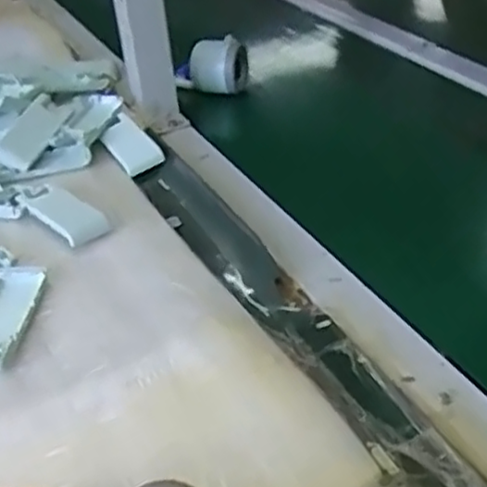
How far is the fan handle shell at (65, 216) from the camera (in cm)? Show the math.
Edge pixels: (26, 186), (93, 241)
Actual size ≈ 7.4 cm
Apparent size = sqrt((93 - 26)^2 + (241 - 186)^2) = 87 px
Focal length ≈ 710 px
Distance from the camera = focal length * actual size / apparent size = 710 * 7.4 / 87 = 60.4 cm
